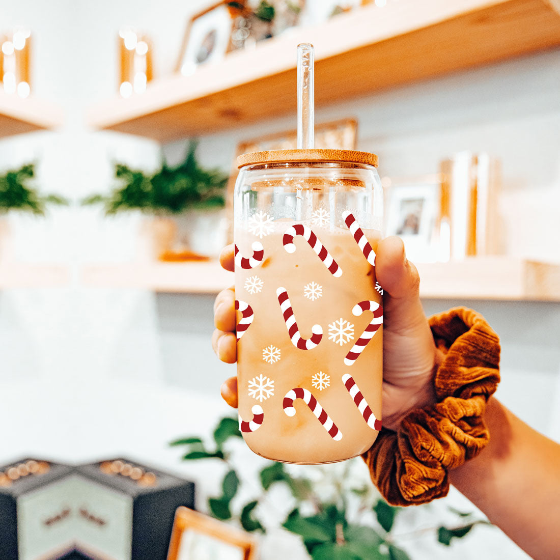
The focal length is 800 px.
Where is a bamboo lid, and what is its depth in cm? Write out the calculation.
Position in the image: (307, 157)
Opposite edges: (237, 158), (376, 157)
Span in pixels = sqrt((376 - 237)^2 + (158 - 157)^2) = 139 px
Actual span ≈ 6.5 cm
Depth = focal length * actual span / span in pixels = 800 * 6.5 / 139 = 37.4 cm
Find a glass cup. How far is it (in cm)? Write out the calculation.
Position in the image: (307, 304)
Opposite edges: (307, 149), (309, 463)
Span in pixels = sqrt((309 - 307)^2 + (463 - 149)^2) = 314 px
Actual span ≈ 15.1 cm
Depth = focal length * actual span / span in pixels = 800 * 15.1 / 314 = 38.5 cm
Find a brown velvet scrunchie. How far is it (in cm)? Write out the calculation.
Position in the image: (445, 420)
Opposite edges: (398, 504), (485, 320)
Span in pixels = sqrt((485 - 398)^2 + (504 - 320)^2) = 204 px
Actual span ≈ 11.2 cm
Depth = focal length * actual span / span in pixels = 800 * 11.2 / 204 = 43.9 cm
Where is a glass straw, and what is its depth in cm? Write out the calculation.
Position in the image: (305, 96)
Opposite edges: (305, 43), (306, 147)
Span in pixels = sqrt((306 - 305)^2 + (147 - 43)^2) = 104 px
Actual span ≈ 5.1 cm
Depth = focal length * actual span / span in pixels = 800 * 5.1 / 104 = 39.2 cm
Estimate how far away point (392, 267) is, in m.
0.39
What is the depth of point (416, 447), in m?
0.44
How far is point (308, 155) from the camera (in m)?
0.37
